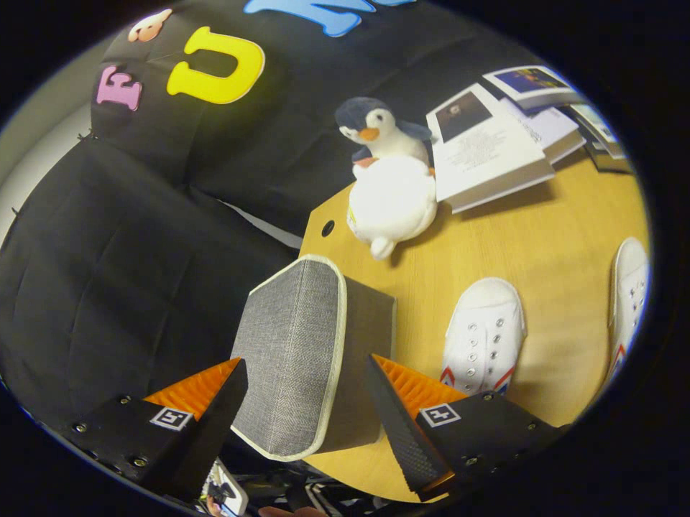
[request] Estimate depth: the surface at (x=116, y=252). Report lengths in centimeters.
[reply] approx. 65.0 cm
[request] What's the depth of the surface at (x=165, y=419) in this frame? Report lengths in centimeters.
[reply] approx. 4.5 cm
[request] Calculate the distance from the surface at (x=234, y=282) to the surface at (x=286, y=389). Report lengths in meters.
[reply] approx. 0.911 m
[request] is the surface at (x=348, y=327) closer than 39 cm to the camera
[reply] yes
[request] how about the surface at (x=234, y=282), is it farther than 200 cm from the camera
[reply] no
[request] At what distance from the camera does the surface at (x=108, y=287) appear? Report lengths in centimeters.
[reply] approx. 58.5 cm
